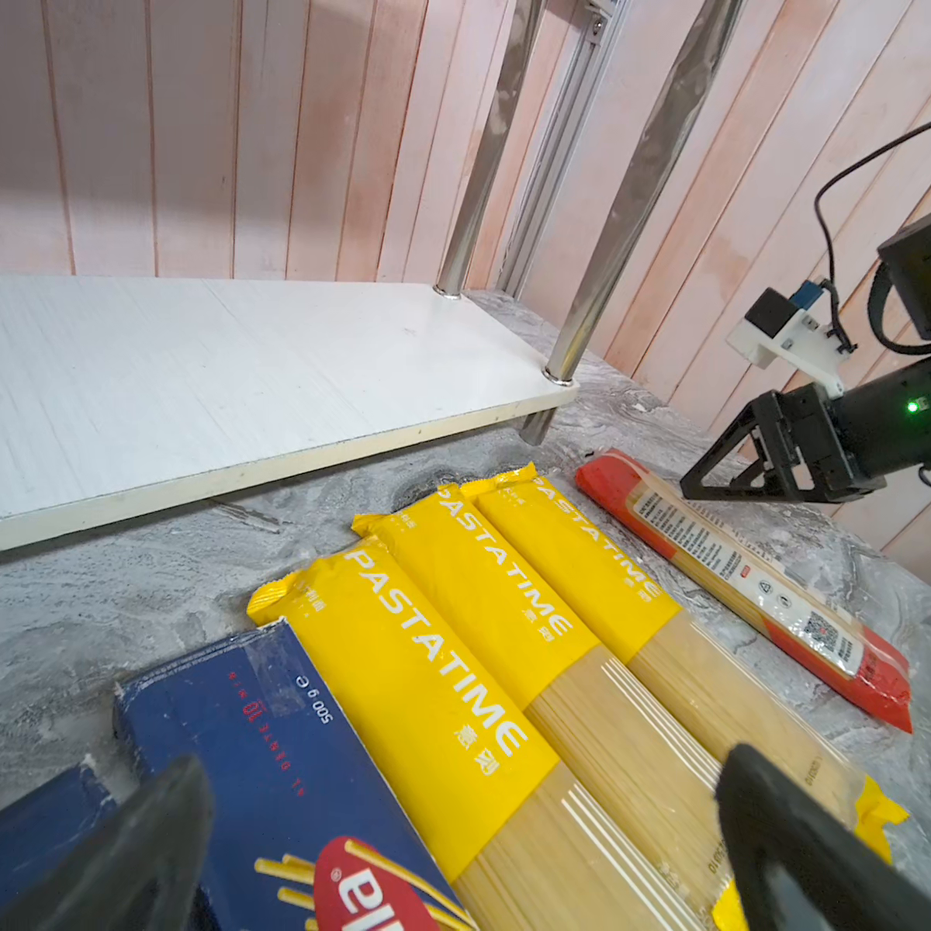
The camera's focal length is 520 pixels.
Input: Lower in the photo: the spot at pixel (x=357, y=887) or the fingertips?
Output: In the photo, the spot at pixel (x=357, y=887) appears lower than the fingertips.
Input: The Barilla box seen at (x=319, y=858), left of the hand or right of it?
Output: left
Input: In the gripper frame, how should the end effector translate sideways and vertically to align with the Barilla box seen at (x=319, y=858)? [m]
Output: Shift 0.047 m to the left and 0.093 m down.
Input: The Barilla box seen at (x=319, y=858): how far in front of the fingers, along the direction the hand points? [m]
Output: Still 0.037 m.
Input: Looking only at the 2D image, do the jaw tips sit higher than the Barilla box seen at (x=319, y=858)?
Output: Yes.
